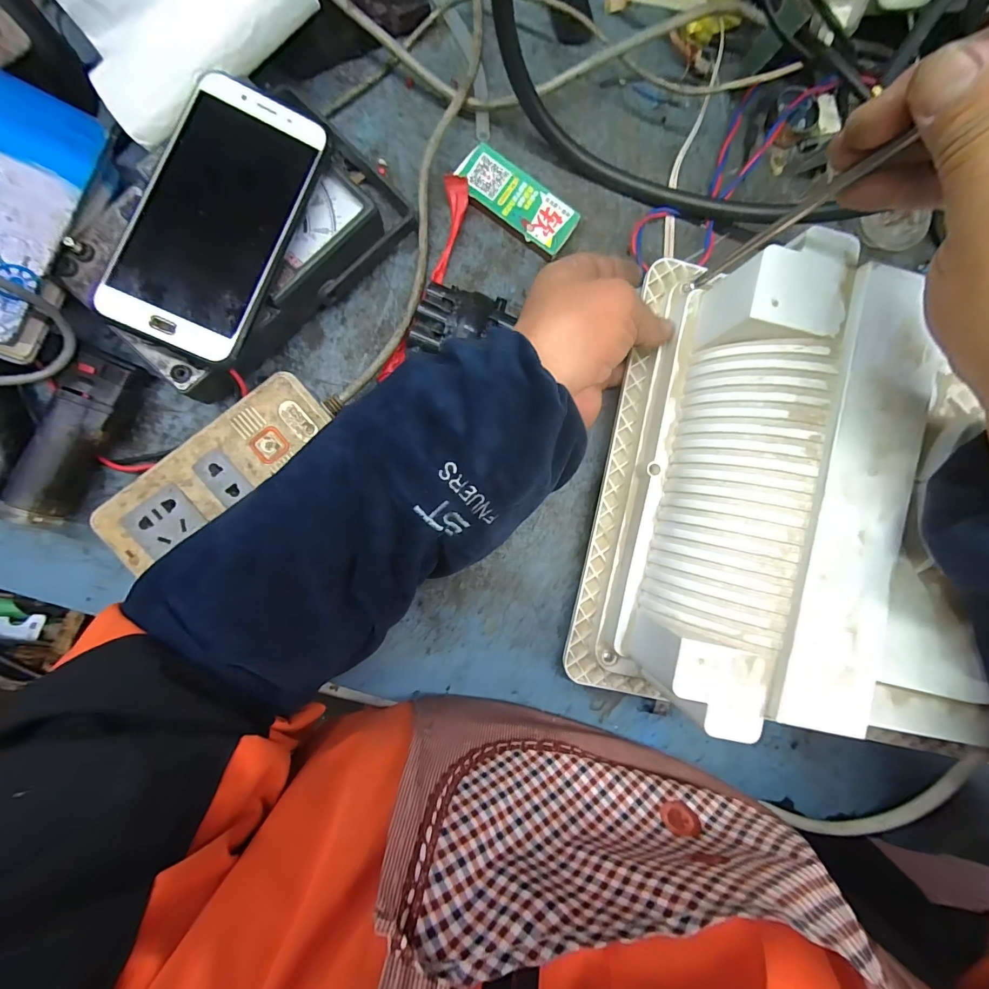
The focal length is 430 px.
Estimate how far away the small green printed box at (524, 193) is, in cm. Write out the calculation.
Edge pixels: (465, 157), (569, 238)
True size across the line of sight ≈ 9.6 cm
Apparent size = √((569 - 465)² + (238 - 157)²) = 132 px
Distance from the camera = focal length × true size / apparent size = 430 × 9.6 / 132 = 31.3 cm
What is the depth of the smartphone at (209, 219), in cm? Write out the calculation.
Edge pixels: (270, 97), (150, 341)
True size across the line of sight ≈ 15.2 cm
Apparent size = √((270 - 150)² + (341 - 97)²) = 272 px
Distance from the camera = focal length × true size / apparent size = 430 × 15.2 / 272 = 24.0 cm
